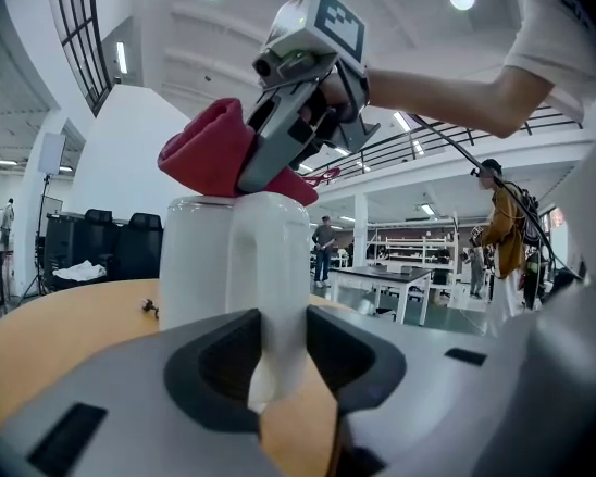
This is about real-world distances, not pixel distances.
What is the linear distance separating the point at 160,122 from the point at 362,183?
452.7cm

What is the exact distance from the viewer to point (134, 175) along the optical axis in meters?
1.731

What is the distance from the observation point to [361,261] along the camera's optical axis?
149.70 inches

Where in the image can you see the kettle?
[201,267]

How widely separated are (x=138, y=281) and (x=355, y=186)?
4.452m

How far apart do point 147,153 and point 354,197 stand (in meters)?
4.742

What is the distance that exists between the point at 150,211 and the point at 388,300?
4.652 metres

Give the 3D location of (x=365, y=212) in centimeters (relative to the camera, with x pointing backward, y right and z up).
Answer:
(-394.9, 169.7, 63.3)

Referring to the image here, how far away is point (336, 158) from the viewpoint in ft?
25.100

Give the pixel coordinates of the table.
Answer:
(50, 333)

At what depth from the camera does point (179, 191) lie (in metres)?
2.234

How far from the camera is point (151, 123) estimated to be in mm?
1779

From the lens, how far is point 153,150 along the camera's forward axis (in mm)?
1884

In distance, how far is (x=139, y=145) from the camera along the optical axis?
1715mm

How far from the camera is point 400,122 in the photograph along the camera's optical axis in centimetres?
462.8

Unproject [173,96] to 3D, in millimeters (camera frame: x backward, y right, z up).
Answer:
(-3721, -4422, 5180)
